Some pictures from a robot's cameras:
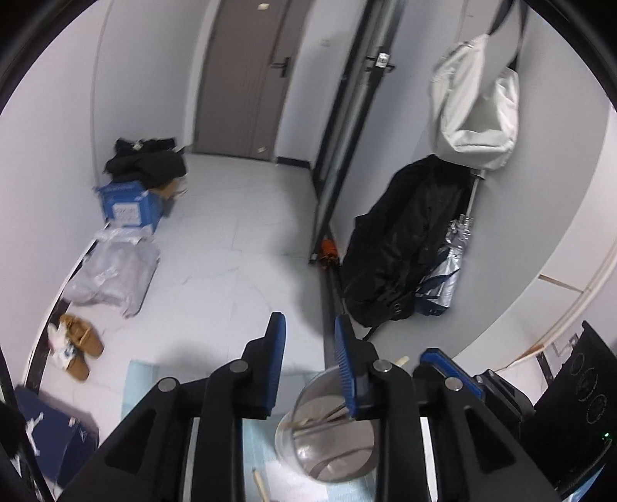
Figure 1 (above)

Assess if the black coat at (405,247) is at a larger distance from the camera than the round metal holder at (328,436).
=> Yes
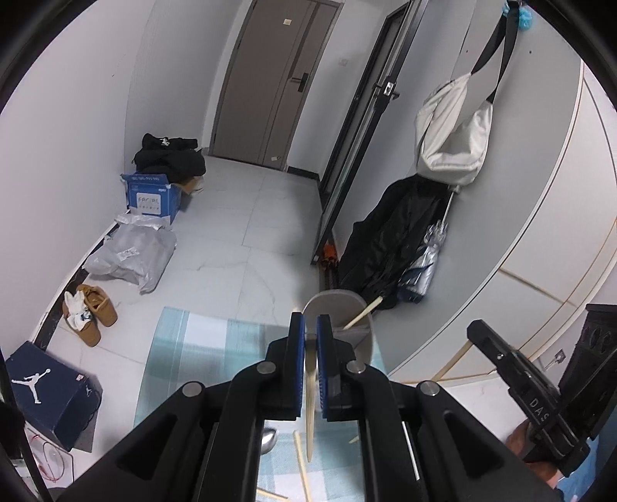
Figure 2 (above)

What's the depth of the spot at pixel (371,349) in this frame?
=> Around 0.309 m
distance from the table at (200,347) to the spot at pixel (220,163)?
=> Around 2.219 m
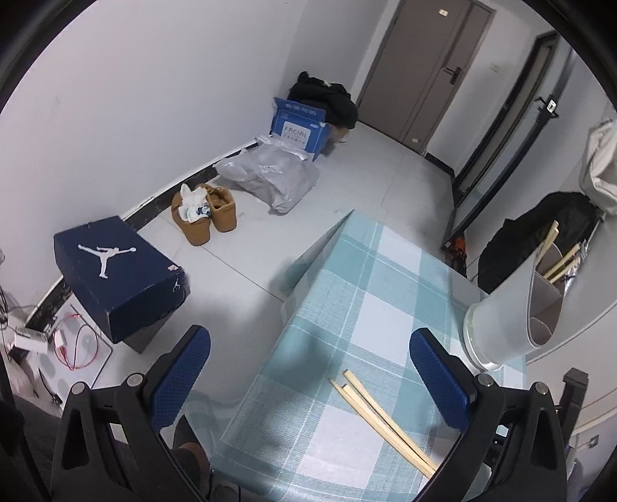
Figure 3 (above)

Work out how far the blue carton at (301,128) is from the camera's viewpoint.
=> Around 1.116 m
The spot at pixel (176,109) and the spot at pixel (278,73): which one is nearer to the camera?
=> The spot at pixel (176,109)
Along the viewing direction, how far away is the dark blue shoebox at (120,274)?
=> Around 0.418 m
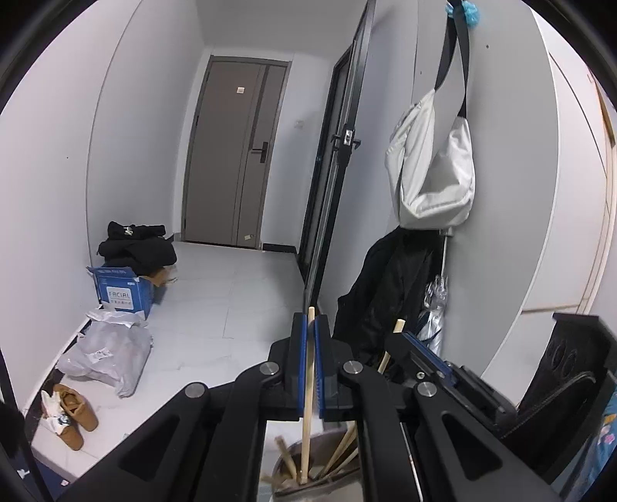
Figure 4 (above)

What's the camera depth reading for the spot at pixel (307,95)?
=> Around 1.942 m
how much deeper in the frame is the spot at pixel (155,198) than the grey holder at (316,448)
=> Around 1.455 m
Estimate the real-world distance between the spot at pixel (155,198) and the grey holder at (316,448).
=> Around 2.059 m
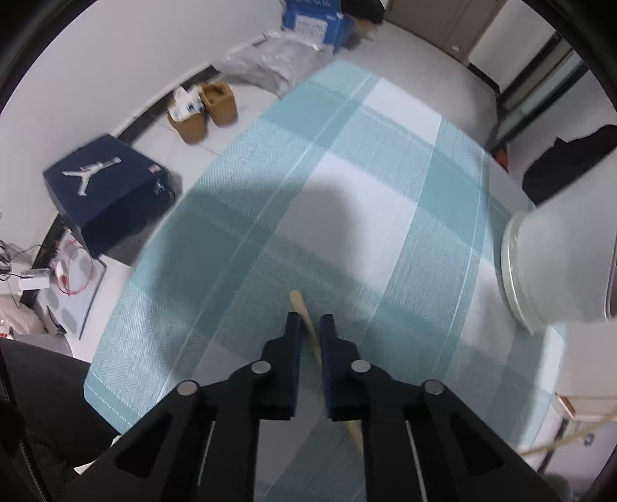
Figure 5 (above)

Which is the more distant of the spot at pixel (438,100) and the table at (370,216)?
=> The spot at pixel (438,100)
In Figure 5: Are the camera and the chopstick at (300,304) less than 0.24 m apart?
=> Yes
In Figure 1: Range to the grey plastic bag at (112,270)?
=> Around 0.678 m
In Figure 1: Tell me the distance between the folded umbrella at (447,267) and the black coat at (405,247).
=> Around 0.098 m
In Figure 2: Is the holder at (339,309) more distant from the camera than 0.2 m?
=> Yes
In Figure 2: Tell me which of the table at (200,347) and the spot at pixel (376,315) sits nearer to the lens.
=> The table at (200,347)
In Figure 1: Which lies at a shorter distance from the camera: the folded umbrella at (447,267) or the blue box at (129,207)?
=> The folded umbrella
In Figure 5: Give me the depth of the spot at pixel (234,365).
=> Around 0.113 m
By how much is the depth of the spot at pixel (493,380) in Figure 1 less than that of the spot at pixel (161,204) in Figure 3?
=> 0.633 m
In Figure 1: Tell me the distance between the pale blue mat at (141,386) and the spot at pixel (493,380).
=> Around 0.412 m
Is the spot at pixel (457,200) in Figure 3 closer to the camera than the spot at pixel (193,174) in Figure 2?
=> No
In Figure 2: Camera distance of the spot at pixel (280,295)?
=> Around 1.094 m
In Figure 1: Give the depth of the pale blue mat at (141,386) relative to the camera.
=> Around 0.247 m
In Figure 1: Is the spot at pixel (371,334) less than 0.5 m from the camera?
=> No
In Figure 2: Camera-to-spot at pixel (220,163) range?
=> Around 2.126 m
